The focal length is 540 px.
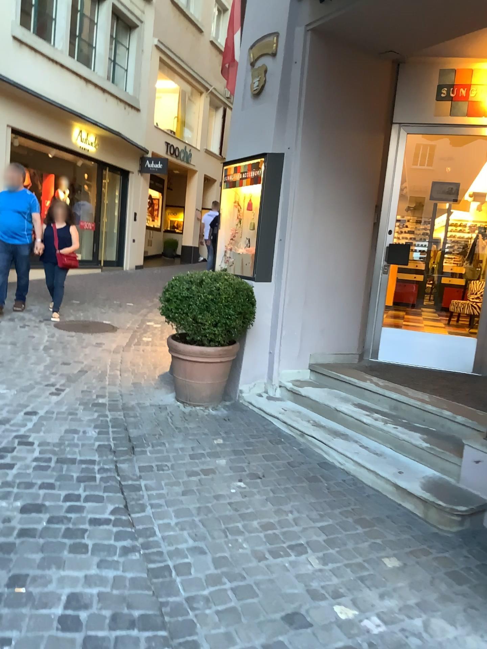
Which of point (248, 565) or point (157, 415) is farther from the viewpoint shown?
point (157, 415)

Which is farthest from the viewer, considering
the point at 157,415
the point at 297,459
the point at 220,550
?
the point at 157,415

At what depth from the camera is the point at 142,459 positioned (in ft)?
10.0

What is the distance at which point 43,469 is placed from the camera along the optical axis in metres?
2.79

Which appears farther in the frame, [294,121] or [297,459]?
[294,121]

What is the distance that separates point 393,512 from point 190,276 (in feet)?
7.07

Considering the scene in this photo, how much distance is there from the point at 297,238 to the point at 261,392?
1227 mm

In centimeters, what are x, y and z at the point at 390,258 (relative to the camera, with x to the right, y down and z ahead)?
(131, -52, 480)

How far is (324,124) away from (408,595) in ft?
10.7

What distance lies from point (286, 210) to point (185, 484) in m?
2.21

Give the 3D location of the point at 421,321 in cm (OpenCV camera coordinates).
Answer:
(160, 4, 486)

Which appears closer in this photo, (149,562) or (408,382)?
(149,562)

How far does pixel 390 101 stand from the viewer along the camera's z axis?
4.53 meters

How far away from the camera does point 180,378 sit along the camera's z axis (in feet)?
13.3

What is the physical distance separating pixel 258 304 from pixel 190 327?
63cm

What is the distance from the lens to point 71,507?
2453 mm

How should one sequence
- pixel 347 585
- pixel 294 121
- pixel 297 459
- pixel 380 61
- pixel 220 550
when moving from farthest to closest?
pixel 380 61
pixel 294 121
pixel 297 459
pixel 220 550
pixel 347 585

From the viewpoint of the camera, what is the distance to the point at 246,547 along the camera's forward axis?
230cm

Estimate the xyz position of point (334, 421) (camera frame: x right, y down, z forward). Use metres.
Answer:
(0.62, 0.69, 3.62)

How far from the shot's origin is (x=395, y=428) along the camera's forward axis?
3.34 m

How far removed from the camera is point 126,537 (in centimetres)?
227

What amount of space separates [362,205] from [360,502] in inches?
102

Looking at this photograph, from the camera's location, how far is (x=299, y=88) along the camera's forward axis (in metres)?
4.01
